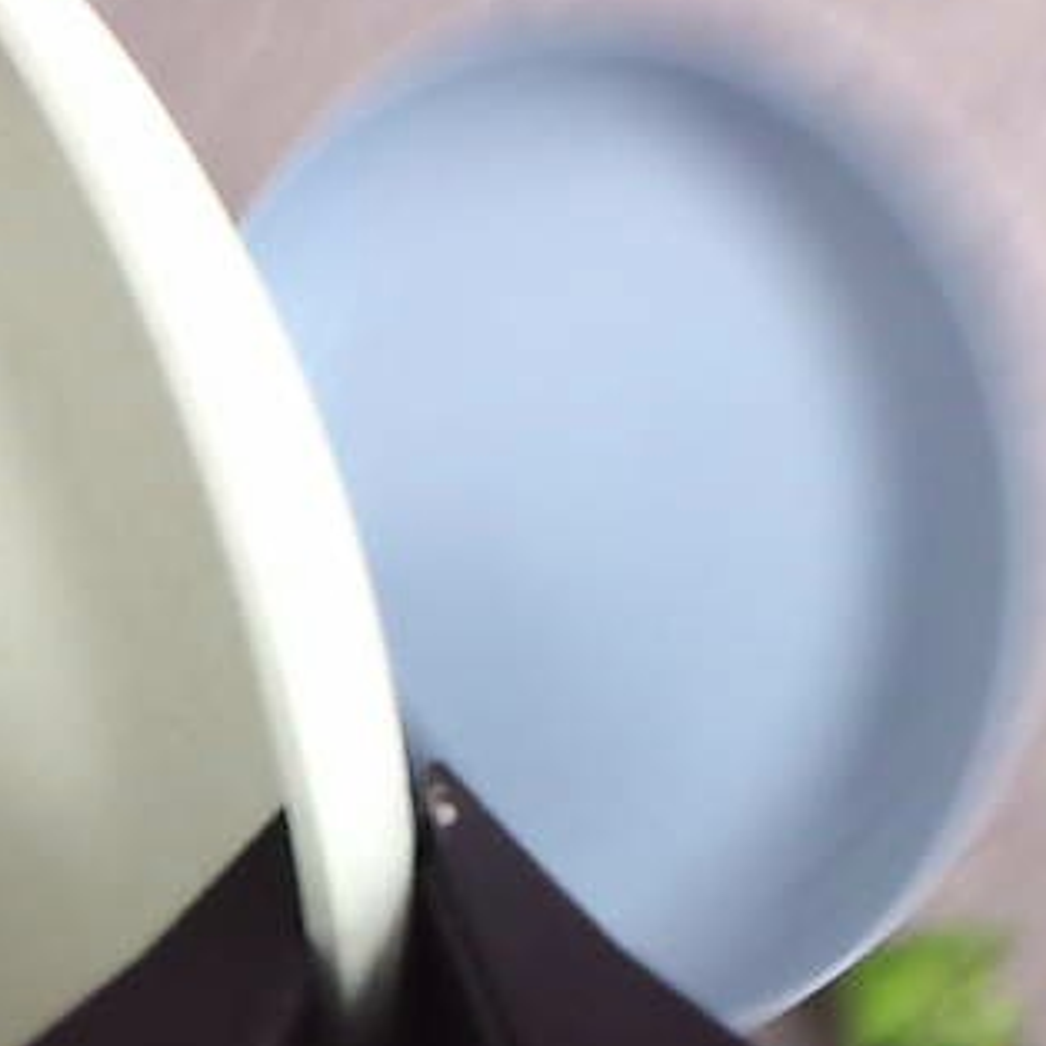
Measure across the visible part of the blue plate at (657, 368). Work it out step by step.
True size ≈ 19.1 cm
Opposite edges: (538, 28), (843, 962)
Apparent size = √((843 - 538)² + (962 - 28)²) = 983 px
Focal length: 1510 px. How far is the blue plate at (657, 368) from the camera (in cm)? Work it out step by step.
Distance from the camera = focal length · true size / apparent size = 1510 · 19.1 / 983 = 29.3 cm
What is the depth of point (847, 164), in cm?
27.2
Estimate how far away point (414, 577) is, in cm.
34.8
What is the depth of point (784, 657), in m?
0.295
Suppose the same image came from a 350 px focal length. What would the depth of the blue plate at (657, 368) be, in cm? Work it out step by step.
Distance from the camera = focal length · true size / apparent size = 350 · 19.1 / 983 = 6.8 cm
